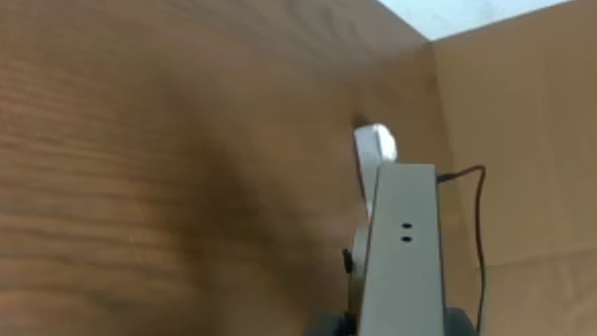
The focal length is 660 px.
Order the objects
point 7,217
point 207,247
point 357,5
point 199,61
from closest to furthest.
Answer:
1. point 7,217
2. point 207,247
3. point 199,61
4. point 357,5

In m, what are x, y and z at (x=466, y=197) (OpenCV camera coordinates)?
(0.289, 0.051, 1.112)

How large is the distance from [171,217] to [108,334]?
0.288 feet

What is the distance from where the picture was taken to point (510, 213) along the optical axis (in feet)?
3.485

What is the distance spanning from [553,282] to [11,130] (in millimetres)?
894

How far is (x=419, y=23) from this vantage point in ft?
3.462

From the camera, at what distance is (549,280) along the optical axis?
102.6cm

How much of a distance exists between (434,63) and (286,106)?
59.7 cm

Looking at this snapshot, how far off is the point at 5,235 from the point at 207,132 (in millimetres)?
187

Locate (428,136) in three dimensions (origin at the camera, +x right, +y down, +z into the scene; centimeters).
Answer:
(20.6, -5.0, 102.8)

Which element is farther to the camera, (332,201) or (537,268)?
(537,268)

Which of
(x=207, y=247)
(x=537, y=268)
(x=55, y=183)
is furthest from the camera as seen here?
(x=537, y=268)

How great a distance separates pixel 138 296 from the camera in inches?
15.88

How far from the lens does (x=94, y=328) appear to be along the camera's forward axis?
37.1 cm

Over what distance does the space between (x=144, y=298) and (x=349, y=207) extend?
1.065 feet

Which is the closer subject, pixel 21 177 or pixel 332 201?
pixel 21 177

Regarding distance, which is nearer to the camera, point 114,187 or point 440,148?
point 114,187

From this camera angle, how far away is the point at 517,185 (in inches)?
41.65

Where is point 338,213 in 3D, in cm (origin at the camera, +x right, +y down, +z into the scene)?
(4.3, 4.5, 67.3)

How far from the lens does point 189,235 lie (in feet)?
1.493

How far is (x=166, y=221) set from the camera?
0.439 m

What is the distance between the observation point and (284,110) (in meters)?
0.612

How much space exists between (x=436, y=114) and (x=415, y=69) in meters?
0.094
